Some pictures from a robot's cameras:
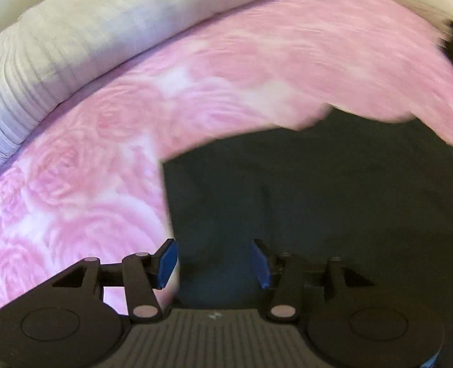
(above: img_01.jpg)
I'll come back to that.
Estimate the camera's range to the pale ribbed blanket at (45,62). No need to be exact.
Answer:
about 22 centimetres
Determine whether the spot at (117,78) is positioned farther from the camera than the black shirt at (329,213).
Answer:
yep
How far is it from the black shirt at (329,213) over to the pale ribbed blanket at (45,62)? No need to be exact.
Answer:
about 40 centimetres
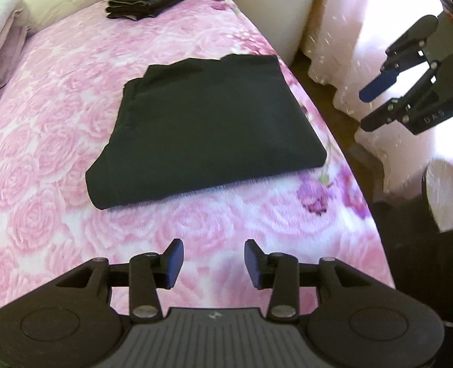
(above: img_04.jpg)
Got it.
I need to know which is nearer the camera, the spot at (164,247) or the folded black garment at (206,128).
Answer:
the spot at (164,247)
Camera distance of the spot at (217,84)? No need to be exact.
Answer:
about 37 centimetres
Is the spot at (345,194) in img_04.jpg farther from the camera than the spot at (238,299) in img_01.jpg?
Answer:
yep
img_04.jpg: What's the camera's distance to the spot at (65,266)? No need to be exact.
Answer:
about 26 centimetres
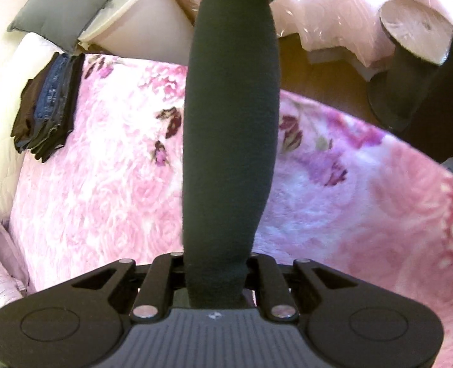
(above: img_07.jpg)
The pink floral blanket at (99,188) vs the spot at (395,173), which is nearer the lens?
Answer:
the spot at (395,173)
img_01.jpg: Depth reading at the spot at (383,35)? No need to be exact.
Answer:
about 40 centimetres
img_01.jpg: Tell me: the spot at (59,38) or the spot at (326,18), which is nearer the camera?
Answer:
the spot at (59,38)
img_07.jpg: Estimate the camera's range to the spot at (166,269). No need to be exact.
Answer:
about 9 centimetres
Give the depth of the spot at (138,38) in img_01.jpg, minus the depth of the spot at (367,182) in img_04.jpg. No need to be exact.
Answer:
-68 centimetres
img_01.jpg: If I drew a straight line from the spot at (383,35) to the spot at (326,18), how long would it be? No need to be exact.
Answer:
about 17 centimetres
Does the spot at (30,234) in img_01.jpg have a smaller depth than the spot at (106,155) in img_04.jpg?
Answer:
yep
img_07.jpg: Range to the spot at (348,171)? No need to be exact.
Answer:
about 28 centimetres
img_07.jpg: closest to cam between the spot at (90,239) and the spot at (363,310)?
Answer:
the spot at (363,310)
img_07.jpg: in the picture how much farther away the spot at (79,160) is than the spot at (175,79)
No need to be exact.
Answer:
about 10 centimetres
